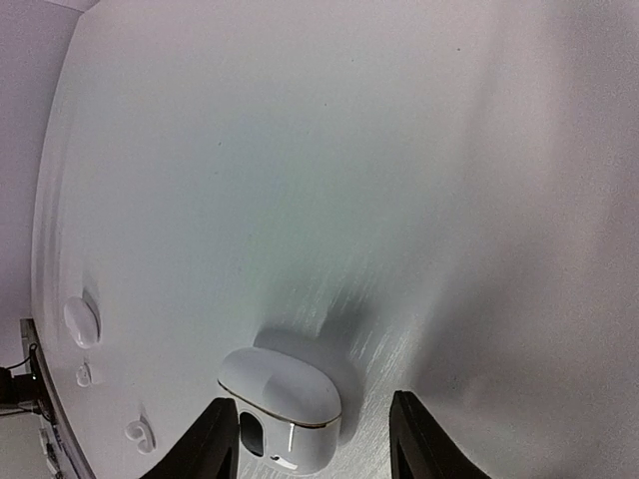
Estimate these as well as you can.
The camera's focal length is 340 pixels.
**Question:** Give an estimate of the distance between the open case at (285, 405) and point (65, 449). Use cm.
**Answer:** approx. 70.5 cm

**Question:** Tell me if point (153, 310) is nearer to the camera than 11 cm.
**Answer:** no

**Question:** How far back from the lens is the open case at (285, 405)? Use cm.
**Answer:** approx. 10.4 cm

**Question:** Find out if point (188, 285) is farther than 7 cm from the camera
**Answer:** yes

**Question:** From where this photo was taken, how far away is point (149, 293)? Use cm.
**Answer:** approx. 20.2 cm

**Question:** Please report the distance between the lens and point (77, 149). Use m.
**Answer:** approx. 0.341 m

